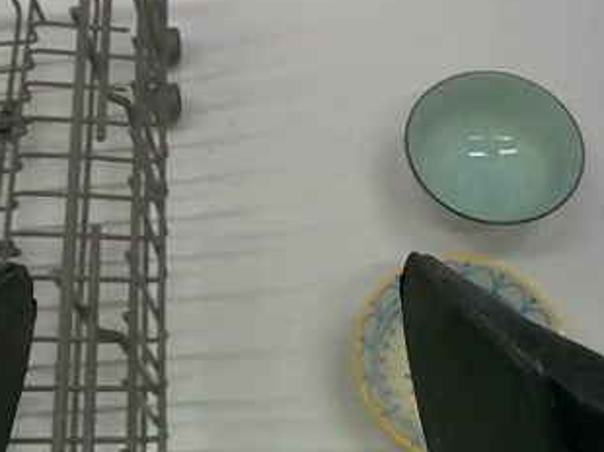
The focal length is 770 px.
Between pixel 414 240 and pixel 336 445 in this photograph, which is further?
pixel 414 240

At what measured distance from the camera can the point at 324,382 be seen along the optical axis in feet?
1.593

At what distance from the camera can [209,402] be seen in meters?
0.479

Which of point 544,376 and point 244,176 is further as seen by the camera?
point 244,176

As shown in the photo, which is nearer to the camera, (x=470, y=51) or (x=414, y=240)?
(x=414, y=240)

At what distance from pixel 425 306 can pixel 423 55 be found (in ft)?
1.579

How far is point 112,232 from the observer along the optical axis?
0.510 metres

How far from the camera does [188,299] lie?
0.506 meters

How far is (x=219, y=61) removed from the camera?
0.584 m

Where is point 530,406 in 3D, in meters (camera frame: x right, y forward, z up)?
(0.025, 0.088, -0.020)

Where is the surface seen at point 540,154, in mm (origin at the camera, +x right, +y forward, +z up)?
(156, 516, 47)

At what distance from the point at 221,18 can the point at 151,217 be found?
18.0 centimetres

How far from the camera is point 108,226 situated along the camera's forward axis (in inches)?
20.16

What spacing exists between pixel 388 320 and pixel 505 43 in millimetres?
252

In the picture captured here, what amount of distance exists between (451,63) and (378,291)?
219 millimetres

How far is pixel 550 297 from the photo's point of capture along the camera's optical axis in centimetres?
51.1

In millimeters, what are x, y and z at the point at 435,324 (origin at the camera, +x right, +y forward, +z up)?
(22, 130, -16)

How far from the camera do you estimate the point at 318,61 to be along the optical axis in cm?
58.6

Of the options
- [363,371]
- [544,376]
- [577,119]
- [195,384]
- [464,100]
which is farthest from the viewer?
[577,119]

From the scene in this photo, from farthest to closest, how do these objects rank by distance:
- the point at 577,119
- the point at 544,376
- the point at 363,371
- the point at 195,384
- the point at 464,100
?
the point at 577,119 > the point at 464,100 > the point at 195,384 > the point at 363,371 > the point at 544,376

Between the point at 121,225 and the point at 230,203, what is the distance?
7.7 cm

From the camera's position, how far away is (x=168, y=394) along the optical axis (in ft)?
1.574

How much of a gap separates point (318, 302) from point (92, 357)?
0.482 feet
